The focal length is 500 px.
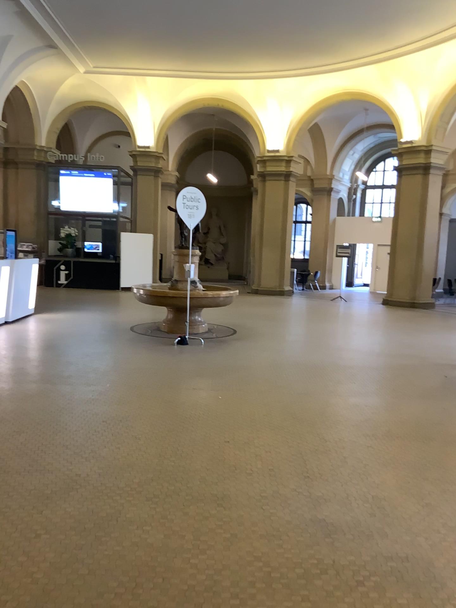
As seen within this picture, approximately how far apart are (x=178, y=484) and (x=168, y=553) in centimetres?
72

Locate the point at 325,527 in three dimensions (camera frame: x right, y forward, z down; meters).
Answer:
(0.55, 2.81, 1.28)

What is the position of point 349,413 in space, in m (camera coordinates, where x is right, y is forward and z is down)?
(1.14, 4.70, 1.08)

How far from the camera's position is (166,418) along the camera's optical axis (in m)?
4.42

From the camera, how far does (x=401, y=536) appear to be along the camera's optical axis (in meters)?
2.76

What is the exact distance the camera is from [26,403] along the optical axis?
4.58 metres

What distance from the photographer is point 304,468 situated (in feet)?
11.7

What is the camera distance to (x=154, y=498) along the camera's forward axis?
3029 millimetres

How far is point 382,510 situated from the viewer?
3021 millimetres

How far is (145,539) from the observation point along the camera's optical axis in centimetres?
262

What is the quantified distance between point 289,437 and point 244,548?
5.24ft

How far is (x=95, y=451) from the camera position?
12.0 ft

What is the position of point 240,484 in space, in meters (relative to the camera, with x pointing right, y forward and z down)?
(0.08, 3.26, 1.21)

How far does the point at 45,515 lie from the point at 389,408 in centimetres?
331

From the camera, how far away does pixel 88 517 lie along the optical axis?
9.16ft
